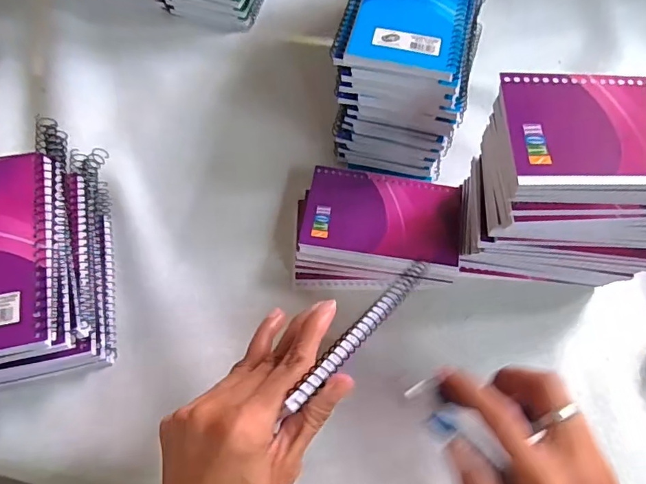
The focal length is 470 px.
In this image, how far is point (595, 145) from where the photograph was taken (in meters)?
0.289

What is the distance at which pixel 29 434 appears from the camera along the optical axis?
340mm

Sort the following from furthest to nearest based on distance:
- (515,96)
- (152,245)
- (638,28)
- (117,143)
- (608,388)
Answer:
(638,28)
(117,143)
(152,245)
(608,388)
(515,96)

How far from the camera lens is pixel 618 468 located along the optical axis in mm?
323

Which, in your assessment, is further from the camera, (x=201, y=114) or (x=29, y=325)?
(x=201, y=114)

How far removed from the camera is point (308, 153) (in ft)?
1.533

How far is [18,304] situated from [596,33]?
0.631 meters

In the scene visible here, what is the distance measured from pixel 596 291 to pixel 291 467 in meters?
0.312

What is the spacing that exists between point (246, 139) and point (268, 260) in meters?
0.139

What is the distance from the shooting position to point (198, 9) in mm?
550

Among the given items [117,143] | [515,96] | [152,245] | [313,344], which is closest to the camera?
[313,344]

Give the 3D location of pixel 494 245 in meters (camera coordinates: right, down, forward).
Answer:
(0.126, 0.003, 0.342)

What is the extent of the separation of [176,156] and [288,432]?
1.036ft

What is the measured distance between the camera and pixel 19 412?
345 mm

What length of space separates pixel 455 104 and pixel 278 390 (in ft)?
0.870

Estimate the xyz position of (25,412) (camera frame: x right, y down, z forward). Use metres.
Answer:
(-0.214, 0.124, 0.345)

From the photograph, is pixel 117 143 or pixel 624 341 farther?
pixel 117 143

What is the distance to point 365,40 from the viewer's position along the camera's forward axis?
369mm

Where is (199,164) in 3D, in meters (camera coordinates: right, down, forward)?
(-0.115, -0.071, 0.466)

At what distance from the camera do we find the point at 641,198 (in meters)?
0.287

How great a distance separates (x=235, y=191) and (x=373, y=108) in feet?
0.482

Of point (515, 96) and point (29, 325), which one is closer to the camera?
point (29, 325)

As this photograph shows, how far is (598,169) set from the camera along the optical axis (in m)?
0.277
